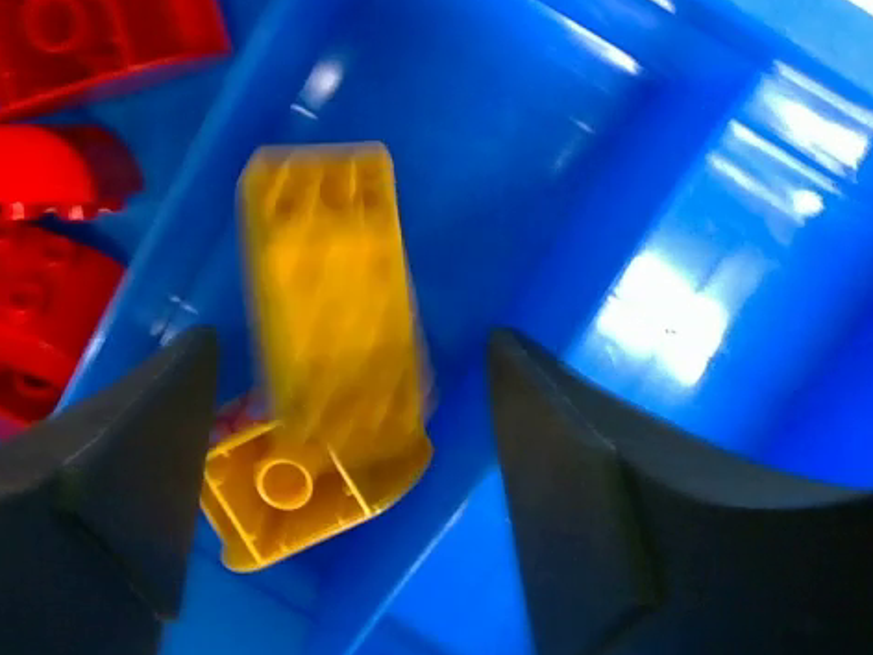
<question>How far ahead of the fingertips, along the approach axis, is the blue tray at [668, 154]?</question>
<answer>3.1cm</answer>
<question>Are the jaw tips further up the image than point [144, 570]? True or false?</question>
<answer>true</answer>
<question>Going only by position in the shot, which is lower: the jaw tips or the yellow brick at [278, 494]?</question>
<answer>the yellow brick at [278, 494]</answer>
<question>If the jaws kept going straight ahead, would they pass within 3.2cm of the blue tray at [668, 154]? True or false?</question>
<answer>false</answer>
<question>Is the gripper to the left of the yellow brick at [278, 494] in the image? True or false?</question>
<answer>false</answer>
